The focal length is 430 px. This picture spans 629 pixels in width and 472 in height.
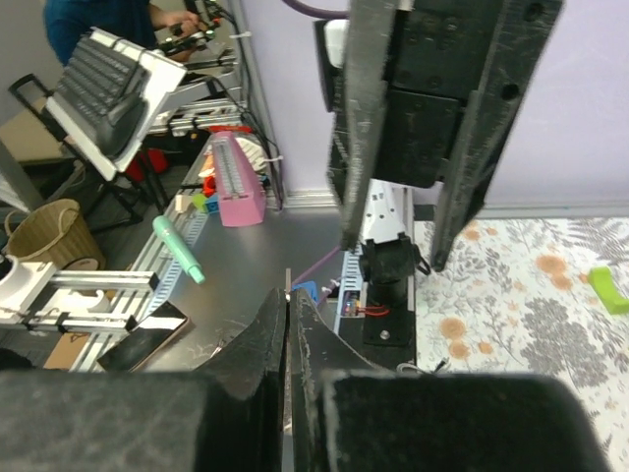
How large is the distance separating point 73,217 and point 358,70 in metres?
2.170

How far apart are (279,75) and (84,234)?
1676mm

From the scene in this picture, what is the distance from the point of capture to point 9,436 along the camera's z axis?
29mm

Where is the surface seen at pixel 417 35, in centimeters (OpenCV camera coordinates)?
(4.5, -8.8, 18.9)

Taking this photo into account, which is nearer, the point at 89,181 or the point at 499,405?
the point at 499,405

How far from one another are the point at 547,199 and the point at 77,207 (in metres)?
2.007

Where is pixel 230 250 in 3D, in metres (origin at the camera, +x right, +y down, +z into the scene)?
(-0.180, 0.030, 0.900)

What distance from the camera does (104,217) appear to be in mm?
2541

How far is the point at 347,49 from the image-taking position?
192mm

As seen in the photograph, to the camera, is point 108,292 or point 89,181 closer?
point 108,292

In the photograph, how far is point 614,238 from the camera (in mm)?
768

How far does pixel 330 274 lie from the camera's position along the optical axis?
804 mm

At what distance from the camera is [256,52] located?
0.790 metres

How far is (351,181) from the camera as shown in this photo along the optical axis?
0.594 ft

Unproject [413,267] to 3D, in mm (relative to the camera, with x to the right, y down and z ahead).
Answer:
(145, 47, 637)

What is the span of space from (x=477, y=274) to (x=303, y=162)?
0.433 meters

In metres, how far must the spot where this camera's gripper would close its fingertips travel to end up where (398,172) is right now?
0.112

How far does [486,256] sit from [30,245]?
2.090 meters

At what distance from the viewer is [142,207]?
254.8 cm

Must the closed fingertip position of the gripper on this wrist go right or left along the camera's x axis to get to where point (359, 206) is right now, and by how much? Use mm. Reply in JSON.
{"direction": "right", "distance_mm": 27}

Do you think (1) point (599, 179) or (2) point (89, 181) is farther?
(2) point (89, 181)

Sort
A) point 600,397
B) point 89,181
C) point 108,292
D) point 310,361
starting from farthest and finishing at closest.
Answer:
point 89,181 → point 108,292 → point 600,397 → point 310,361

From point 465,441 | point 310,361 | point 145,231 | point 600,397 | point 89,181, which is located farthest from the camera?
point 89,181

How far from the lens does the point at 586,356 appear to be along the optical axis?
618mm

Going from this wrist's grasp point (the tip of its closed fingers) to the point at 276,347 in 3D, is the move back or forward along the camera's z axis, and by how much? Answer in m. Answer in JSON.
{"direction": "back", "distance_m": 0.061}

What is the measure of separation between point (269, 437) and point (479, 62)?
0.187 m

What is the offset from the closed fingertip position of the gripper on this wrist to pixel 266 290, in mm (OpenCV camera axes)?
(-82, 83, 653)
